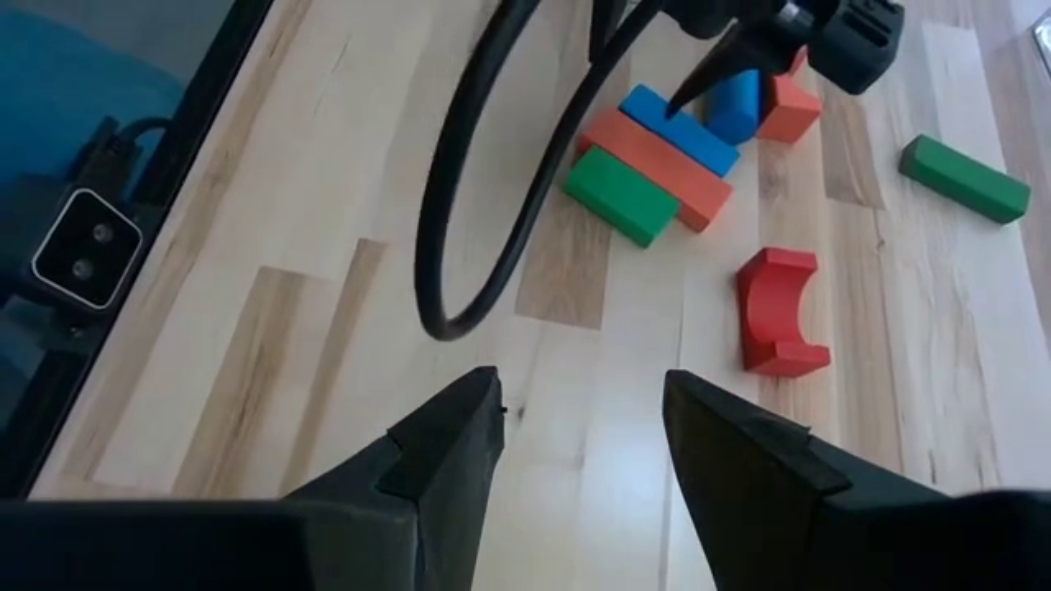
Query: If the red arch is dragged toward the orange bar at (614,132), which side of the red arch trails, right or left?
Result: right
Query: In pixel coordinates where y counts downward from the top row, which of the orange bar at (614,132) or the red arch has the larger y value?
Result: the red arch
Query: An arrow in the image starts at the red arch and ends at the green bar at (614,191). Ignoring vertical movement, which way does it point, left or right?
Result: left
